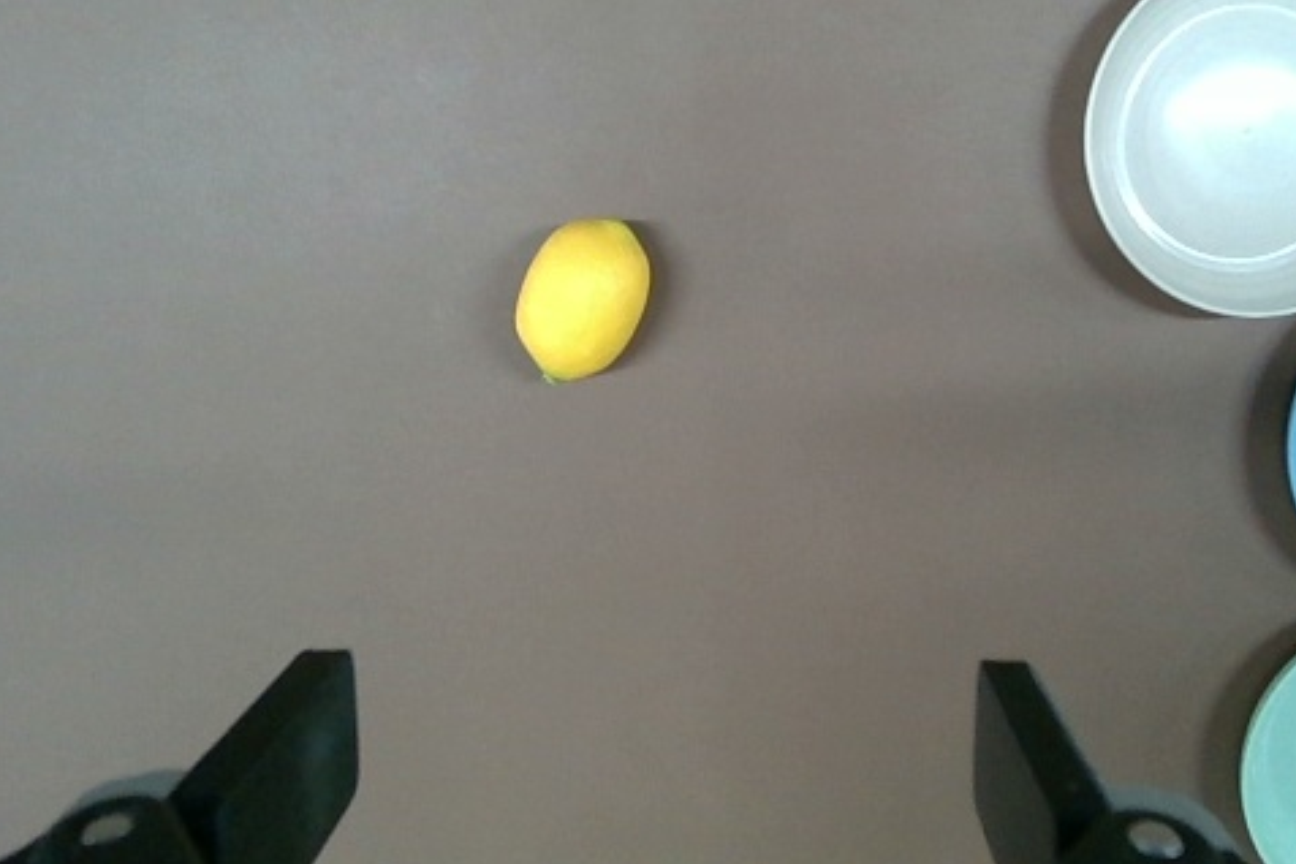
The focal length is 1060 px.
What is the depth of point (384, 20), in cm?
55.8
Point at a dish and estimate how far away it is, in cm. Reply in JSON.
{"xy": [1264, 137], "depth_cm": 57.2}
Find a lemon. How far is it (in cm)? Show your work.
Location: (590, 275)
Endpoints: (584, 221), (584, 376)
Span in the image = 376 - 221 = 155 px
Real span ≈ 7.9 cm
Distance = focal length * real span / span in the image = 1060 * 7.9 / 155 = 54.0 cm
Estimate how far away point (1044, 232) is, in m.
0.583
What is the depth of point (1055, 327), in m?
0.590
